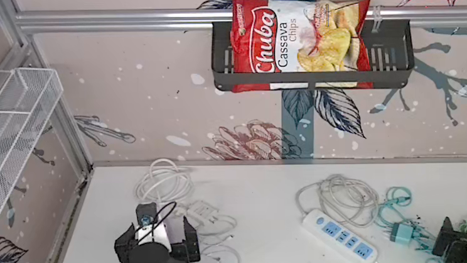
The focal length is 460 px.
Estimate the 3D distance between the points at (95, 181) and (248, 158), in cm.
41.4
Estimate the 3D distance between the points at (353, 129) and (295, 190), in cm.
23.9
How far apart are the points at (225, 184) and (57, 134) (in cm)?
44.7
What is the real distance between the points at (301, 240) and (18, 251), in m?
0.62
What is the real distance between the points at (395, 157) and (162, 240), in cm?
76.2
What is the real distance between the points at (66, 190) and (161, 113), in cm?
33.2
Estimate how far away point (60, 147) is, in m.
1.20
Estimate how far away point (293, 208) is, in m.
1.15
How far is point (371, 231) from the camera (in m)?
1.10
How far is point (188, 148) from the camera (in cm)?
126.4
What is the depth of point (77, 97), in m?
1.13
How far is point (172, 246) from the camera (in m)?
0.78
